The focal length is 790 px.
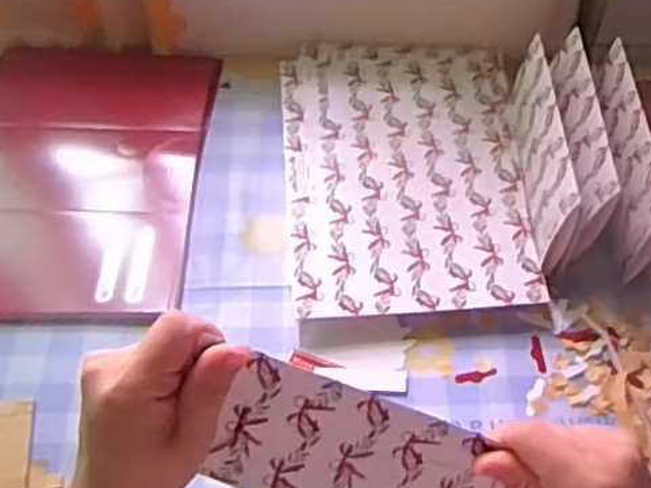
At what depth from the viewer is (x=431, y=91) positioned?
66.4 cm

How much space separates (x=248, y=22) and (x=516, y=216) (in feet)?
0.97

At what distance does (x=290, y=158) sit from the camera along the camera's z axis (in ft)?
2.01

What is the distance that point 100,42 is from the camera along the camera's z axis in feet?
2.37

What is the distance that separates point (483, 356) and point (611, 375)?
0.09 metres

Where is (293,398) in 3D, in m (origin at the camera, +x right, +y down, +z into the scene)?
(-0.014, 0.070, 0.357)

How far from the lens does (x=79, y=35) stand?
0.71 m

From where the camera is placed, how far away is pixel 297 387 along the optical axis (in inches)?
13.99

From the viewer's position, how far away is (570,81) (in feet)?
1.98

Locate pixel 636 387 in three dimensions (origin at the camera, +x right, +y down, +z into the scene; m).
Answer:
(0.204, 0.094, 0.495)

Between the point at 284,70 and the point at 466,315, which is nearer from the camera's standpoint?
the point at 466,315

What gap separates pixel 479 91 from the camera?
26.08 inches

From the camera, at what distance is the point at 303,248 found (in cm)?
56.7

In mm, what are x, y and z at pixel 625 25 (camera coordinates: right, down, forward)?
(264, -191, 681)

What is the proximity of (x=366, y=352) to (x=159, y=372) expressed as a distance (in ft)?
0.70

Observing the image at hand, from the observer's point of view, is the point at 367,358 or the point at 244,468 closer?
the point at 244,468

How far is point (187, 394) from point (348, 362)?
0.19 meters

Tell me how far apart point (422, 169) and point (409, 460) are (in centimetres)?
28.8

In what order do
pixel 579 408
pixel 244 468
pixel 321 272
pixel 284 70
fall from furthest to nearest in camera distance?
pixel 284 70
pixel 321 272
pixel 579 408
pixel 244 468

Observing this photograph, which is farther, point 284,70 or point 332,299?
point 284,70

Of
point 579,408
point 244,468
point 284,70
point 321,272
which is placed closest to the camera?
point 244,468

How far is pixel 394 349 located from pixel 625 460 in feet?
0.69

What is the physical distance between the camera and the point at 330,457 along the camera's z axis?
1.227ft
